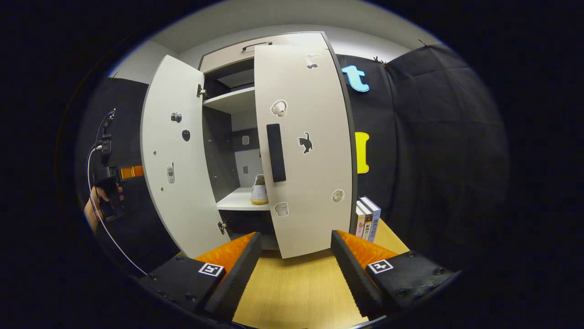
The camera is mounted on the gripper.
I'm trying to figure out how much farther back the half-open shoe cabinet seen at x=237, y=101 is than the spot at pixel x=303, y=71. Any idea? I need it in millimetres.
156 mm
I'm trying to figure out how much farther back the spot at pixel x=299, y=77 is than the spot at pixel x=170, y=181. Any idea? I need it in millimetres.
72 mm
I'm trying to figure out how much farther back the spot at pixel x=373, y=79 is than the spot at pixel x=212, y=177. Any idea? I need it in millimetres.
294 mm
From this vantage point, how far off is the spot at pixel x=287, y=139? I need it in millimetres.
376 mm
